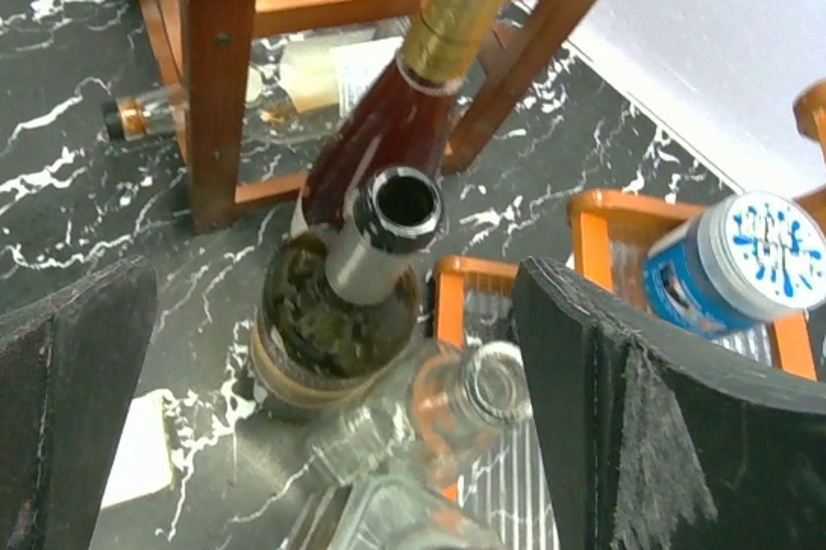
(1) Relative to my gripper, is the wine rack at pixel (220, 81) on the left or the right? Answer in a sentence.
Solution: To line up with the wine rack at pixel (220, 81), the gripper must shift left.
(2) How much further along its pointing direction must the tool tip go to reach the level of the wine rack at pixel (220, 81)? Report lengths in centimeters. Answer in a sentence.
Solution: For the fingertips to be even with the wine rack at pixel (220, 81), the arm must advance 16.3 cm.
